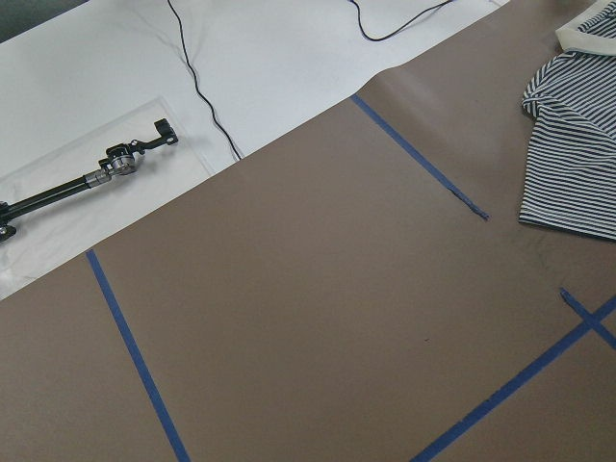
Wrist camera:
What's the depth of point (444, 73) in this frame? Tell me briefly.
Point (444, 73) appears at a camera distance of 625 millimetres.
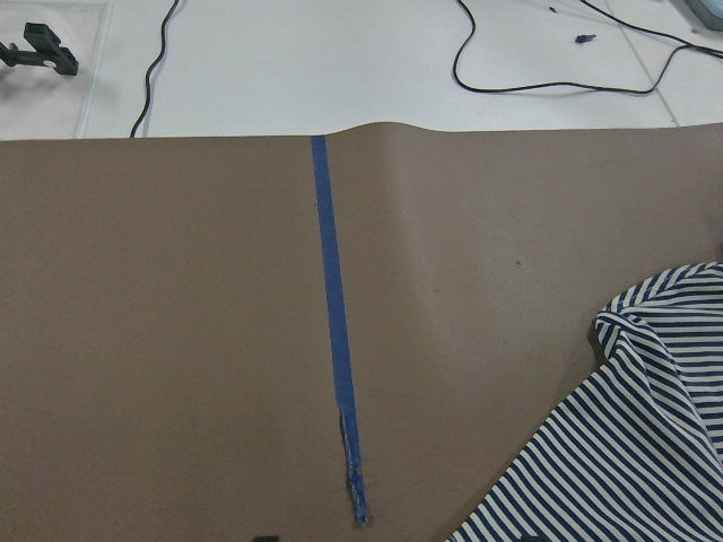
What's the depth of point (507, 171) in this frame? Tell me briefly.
Point (507, 171) appears at a camera distance of 380 millimetres.
